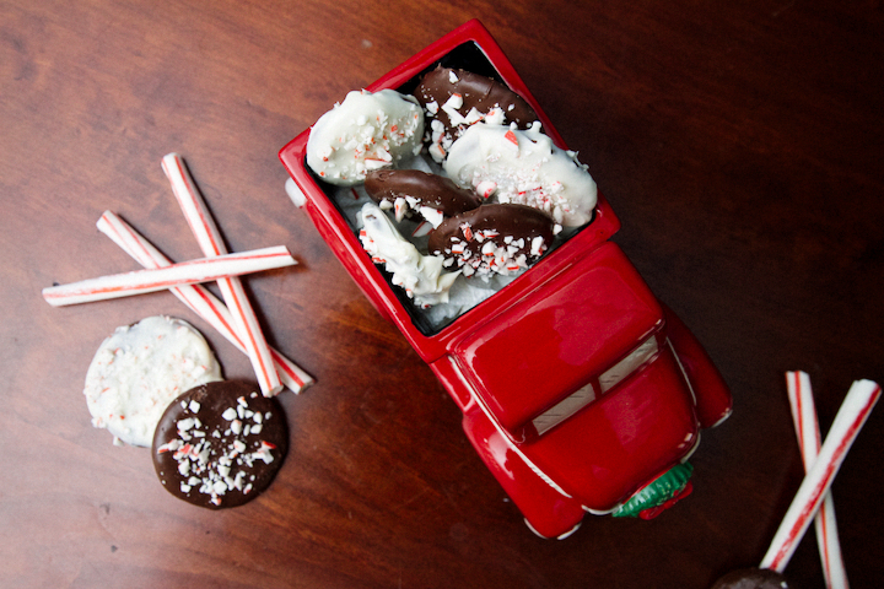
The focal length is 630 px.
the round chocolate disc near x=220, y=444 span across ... 6 centimetres.
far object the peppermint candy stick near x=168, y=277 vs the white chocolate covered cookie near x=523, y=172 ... The peppermint candy stick.
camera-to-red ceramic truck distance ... 20 centimetres.
